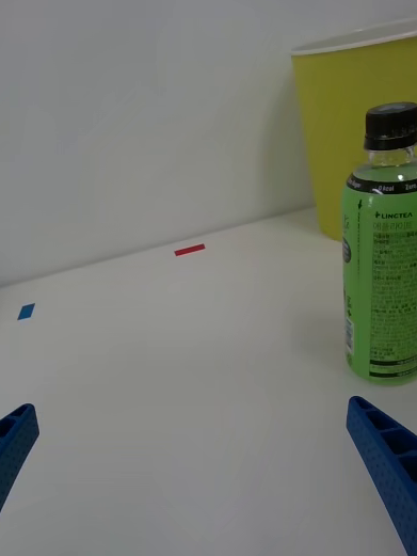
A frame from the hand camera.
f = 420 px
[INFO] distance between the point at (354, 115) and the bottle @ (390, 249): 235mm.
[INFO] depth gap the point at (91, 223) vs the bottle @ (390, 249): 355mm.
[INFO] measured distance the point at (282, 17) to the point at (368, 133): 370mm.
